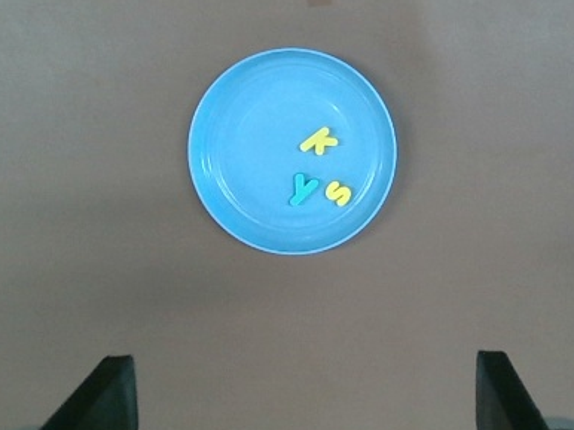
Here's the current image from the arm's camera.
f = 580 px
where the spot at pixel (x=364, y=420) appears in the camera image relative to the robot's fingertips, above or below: Below.
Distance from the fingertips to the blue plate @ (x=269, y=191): 41.1 centimeters.
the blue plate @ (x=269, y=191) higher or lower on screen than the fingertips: Higher.
